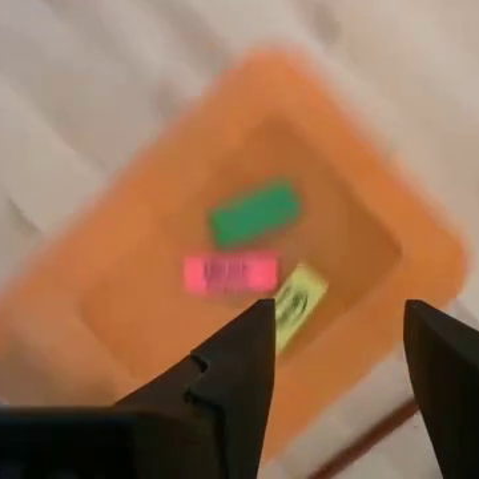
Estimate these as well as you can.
Query: In the photo, does the small yellow eraser at (302, 290) lie right or left of the pink eraser at (217, 273)?
Result: Right
Query: Direction in the image for moving the small yellow eraser at (302, 290) to the green eraser at (261, 212)? Answer up or down.
Result: Up
Query: Is the green eraser at (261, 212) too wide for gripper fingers that max out at 4 centimetres? Write 1 for yes and 0 for no.
Result: 0
